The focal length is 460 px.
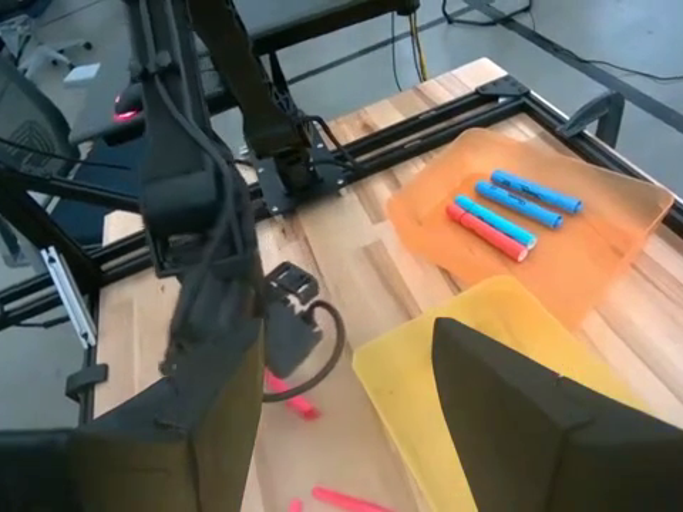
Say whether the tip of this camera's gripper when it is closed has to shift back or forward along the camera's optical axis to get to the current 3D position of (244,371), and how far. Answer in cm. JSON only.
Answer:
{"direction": "back", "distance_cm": 3.0}

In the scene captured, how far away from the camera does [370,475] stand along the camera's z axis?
1.462 feet

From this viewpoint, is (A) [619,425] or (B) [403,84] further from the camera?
(B) [403,84]

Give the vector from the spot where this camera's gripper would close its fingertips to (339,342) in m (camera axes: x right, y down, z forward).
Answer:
(-0.006, 0.083, 0.438)

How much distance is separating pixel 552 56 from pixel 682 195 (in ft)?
3.52

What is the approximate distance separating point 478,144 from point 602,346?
12.43 inches

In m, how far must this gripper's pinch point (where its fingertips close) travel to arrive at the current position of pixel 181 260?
0.27

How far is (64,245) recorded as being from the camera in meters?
0.64

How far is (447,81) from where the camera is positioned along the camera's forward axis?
0.84 m

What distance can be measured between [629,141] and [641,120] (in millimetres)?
143

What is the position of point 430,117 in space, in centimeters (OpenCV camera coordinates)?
(14.2, -22.5, 75.7)

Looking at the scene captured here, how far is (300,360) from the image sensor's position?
1.372ft

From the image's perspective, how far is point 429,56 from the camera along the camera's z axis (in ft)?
8.64

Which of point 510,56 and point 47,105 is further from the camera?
point 510,56

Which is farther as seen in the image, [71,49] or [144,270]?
[71,49]

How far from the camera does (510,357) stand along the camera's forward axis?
84 millimetres

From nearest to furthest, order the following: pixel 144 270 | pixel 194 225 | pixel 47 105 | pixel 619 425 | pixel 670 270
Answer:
pixel 619 425 < pixel 194 225 < pixel 670 270 < pixel 144 270 < pixel 47 105

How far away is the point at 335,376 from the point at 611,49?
2452 millimetres

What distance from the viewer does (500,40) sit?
256.9cm

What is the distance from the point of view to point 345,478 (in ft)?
1.47

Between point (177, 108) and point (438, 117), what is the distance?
1.714ft

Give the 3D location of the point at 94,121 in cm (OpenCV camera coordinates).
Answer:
(-52.9, -28.8, 94.6)

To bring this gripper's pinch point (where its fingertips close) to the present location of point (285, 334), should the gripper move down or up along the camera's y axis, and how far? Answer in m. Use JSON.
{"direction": "down", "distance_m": 0.053}

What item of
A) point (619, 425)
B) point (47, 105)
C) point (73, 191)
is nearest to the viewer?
point (619, 425)

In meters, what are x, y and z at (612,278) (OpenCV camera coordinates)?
(0.296, 0.024, 0.524)

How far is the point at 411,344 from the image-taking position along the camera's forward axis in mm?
493

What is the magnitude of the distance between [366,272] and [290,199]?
0.18 meters
